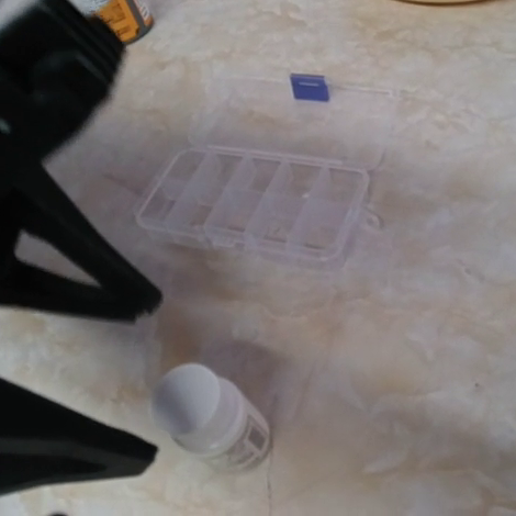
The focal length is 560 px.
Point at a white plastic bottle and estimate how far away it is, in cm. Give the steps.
Position in the image: (200, 408)
Endpoints: (191, 451), (234, 386)
Size in pixels = √((234 − 191)² + (451 − 386)²) = 78 px
Real size ≈ 3.0 cm
Depth = focal length × real size / size in pixels = 560 × 3.0 / 78 = 21.5 cm
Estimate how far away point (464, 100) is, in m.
0.35
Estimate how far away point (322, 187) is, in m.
0.33
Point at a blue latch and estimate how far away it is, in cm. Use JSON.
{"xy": [307, 87], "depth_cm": 36.5}
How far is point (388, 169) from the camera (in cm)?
32.6
